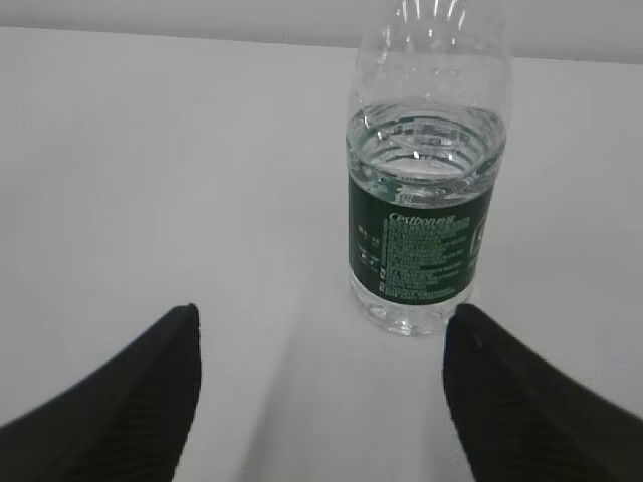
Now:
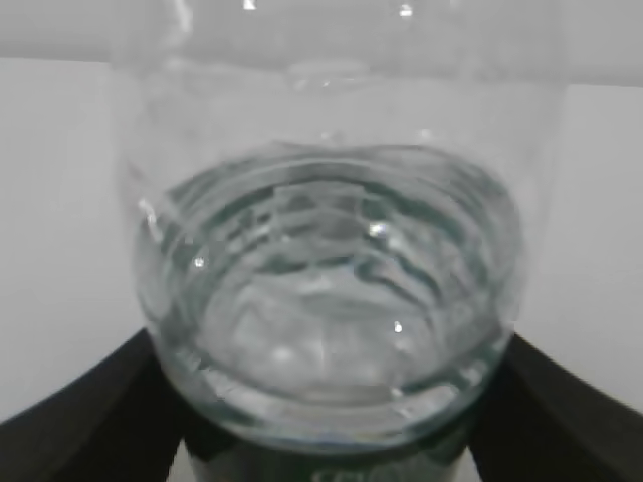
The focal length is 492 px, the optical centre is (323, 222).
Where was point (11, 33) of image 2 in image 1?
[193, 24]
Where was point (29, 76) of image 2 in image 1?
[210, 57]
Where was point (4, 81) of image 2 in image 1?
[194, 60]
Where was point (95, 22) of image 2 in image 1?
[253, 16]
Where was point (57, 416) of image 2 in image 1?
on the gripper
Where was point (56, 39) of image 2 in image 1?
[224, 29]
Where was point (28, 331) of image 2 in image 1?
[242, 207]
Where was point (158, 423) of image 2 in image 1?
on the gripper
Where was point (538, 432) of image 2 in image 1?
on the gripper
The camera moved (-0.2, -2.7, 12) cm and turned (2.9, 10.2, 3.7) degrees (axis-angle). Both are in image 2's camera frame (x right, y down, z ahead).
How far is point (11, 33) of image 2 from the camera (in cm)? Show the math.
Same point in image 1: (193, 24)
Lens distortion: small
Corrected for the turn = (193, 24) rotated by (-2.9, -10.2, -3.7) degrees = (84, 52)
Disparity in x = 84 − 11 = 73 px
Pixels from centre = 84 − 323 = -239 px
Depth = (focal length × move right − pixels from centre × move ahead) / disparity = (492 × (-0.2) − (-239) × 12) / 73 = (-98.4 − (-2868)) / 73 = 2769.6 / 73 = 37.9 cm
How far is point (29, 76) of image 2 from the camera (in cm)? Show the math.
Same point in image 1: (210, 57)
Lens distortion: small
Corrected for the turn = (210, 57) rotated by (-2.9, -10.2, -3.7) degrees = (105, 86)
Disparity in x = 105 − 29 = 76 px
Pixels from centre = 105 − 323 = -218 px
Depth = (focal length × move right − pixels from centre × move ahead) / disparity = (492 × (-0.2) − (-218) × 12) / 76 = (-98.4 − (-2616)) / 76 = 2517.6 / 76 = 33.1 cm
